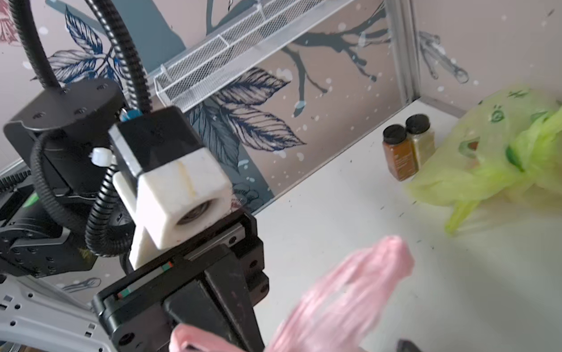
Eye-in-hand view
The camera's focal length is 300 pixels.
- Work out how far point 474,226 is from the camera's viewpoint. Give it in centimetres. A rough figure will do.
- about 52 cm
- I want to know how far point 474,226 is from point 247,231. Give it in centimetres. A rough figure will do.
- about 47 cm
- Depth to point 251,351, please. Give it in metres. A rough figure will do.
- about 0.15 m
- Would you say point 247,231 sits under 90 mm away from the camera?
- no
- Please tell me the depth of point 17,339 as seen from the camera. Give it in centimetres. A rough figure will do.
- about 37 cm
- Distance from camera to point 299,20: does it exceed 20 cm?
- yes
